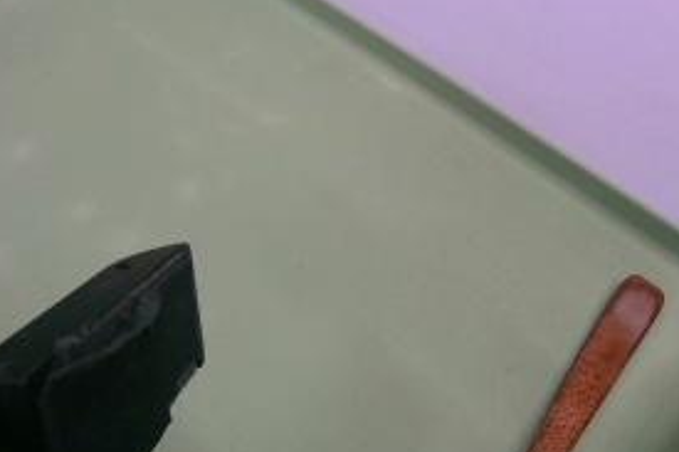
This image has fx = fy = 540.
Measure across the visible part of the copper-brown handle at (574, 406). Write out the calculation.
Real size ≈ 1.3 cm
Endpoints: (555, 395), (591, 416)
Size in pixels = √((591 - 555)² + (416 - 395)²) = 42 px
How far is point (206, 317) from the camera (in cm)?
19.4
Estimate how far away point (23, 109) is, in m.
0.24
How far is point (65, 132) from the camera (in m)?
0.23
